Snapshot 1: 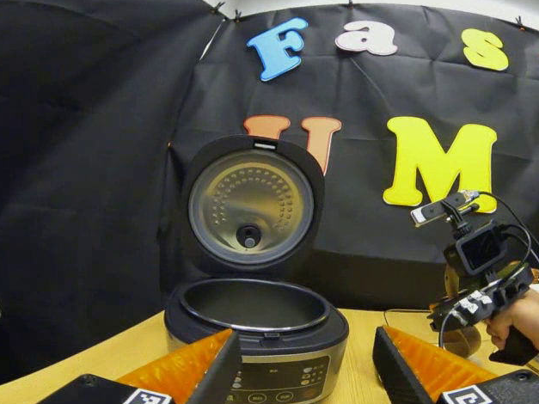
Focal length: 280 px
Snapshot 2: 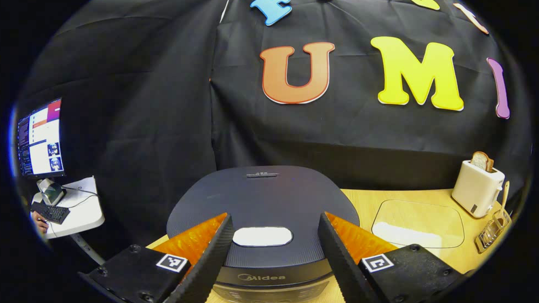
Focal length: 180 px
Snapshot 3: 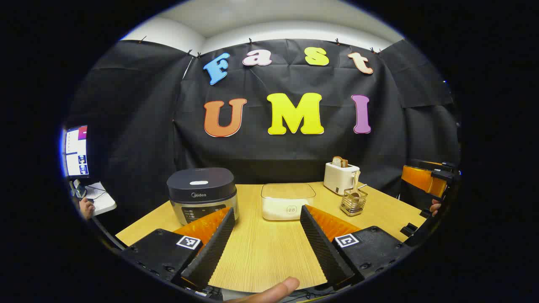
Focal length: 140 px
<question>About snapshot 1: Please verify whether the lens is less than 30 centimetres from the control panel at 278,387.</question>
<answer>yes</answer>
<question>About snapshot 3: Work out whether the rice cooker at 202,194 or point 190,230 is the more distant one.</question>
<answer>the rice cooker at 202,194</answer>
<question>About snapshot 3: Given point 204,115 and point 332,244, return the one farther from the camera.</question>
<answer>point 204,115</answer>
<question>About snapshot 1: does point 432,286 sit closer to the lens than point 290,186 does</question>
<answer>no</answer>
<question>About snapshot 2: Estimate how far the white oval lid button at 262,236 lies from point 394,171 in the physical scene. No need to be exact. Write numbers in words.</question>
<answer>fifty-seven centimetres</answer>
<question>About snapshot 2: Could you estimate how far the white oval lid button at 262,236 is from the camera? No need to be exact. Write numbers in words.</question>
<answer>thirteen centimetres</answer>
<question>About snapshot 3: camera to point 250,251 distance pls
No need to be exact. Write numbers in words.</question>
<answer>twenty-four centimetres</answer>
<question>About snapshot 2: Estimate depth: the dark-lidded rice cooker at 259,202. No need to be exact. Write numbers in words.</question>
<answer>eighteen centimetres</answer>
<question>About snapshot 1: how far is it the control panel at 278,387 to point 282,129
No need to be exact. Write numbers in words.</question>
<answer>seventy-eight centimetres</answer>
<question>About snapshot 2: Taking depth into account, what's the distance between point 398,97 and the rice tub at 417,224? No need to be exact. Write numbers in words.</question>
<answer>forty-four centimetres</answer>
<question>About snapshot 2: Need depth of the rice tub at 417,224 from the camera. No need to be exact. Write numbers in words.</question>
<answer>twenty-eight centimetres</answer>
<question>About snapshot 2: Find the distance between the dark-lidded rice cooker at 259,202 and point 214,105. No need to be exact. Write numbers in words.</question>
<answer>seventy centimetres</answer>
